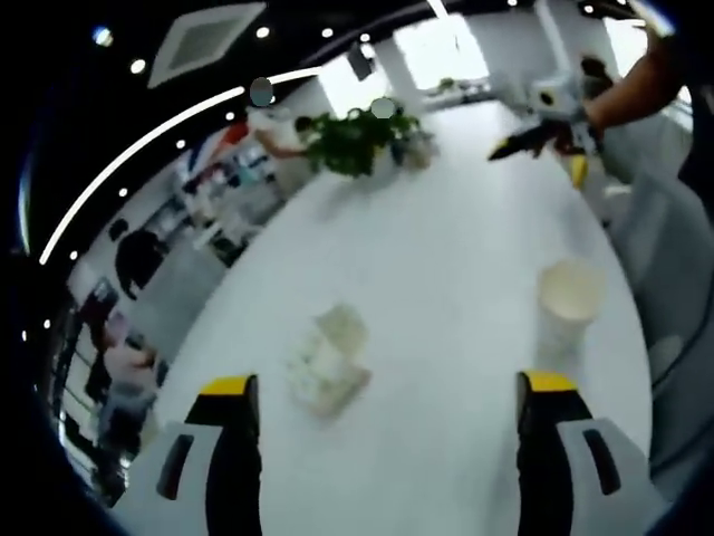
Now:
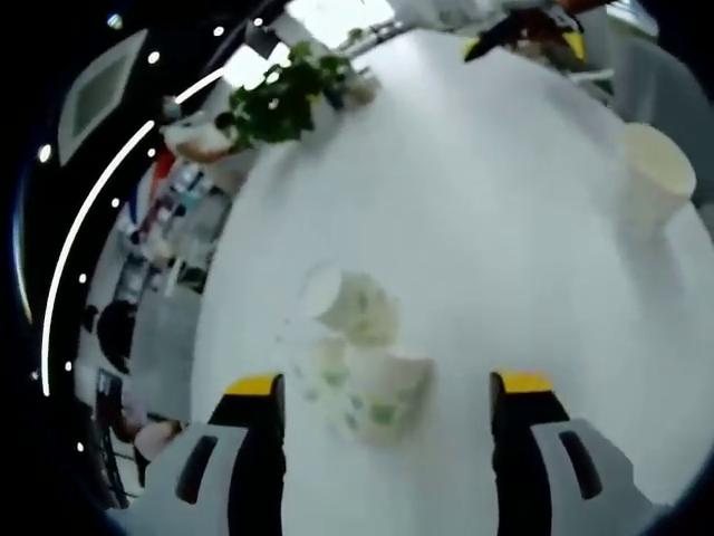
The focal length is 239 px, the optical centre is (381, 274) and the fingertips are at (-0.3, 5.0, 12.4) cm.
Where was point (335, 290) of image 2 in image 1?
[329, 308]
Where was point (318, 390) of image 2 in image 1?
[294, 363]
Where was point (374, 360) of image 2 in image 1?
[336, 358]
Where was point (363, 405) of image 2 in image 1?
[316, 379]
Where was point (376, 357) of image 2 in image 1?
[338, 357]
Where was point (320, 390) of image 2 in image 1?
[295, 363]
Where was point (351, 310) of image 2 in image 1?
[335, 324]
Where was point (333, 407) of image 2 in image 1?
[298, 375]
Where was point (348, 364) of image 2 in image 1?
[320, 353]
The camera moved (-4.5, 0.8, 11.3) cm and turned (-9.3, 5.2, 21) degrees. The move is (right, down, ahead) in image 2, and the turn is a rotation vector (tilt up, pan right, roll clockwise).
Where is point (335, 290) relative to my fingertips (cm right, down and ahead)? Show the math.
Match in image 1: (329, 308)
Lens distortion: small
Without the rotation = (329, 308) rotated by (9.3, -5.2, -21) degrees = (316, 291)
Parallax in x = 316 − 335 = -19 px
Pixels from centre = 316 − 381 = -65 px
Depth = (focal length × move right − pixels from centre × move ahead) / parallax = (239 × (-4.5) − (-65) × 11.3) / (-19) = (-1075.5 − (-734.5)) / (-19) = -341 / (-19) = 17.9 cm
Right of the camera = (x − centre x) × depth / focal length = (335 − 381) × 17.9 / 239 = -3.4 cm
Down from the camera = (y − centre y) × depth / focal length = (290 − 274) × 17.9 / 239 = 1.2 cm
From the fingertips = (right, down, depth) − fingertips = (-3.4, 1.2, 17.9) − (-0.3, 5.0, 12.4) = (-3.1, -3.8, 5.5) cm
Would closing now pinch that exact spot? no
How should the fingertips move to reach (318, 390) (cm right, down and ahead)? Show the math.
Match in image 1: (294, 363)
Lens distortion: too large to triangulate
Estimated depth ≈ 19.1 cm
Right of the camera ≈ -5.6 cm
Down from the camera ≈ 10.4 cm
From the fingertips = (right, down, depth) − fingertips = (-5.6, 10.4, 19.1) − (-0.3, 5.0, 12.4) = (-5.3, 5.4, 6.7) cm
Would closing now pinch that exact spot? no
